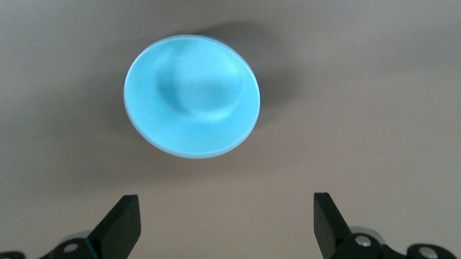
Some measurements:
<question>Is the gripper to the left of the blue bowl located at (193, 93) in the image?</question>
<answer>No.</answer>
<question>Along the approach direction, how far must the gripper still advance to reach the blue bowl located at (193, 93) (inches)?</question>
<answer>For the fingertips to be even with the blue bowl located at (193, 93), the arm must advance 5.9in.</answer>
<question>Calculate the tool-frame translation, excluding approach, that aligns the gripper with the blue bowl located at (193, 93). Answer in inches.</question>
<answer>To center the blue bowl located at (193, 93) on the tool axis, the gripper moves 1.7in left and 1.6in up.</answer>
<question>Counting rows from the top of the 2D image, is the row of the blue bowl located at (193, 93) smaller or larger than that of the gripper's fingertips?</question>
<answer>The row number is smaller for the blue bowl located at (193, 93).</answer>
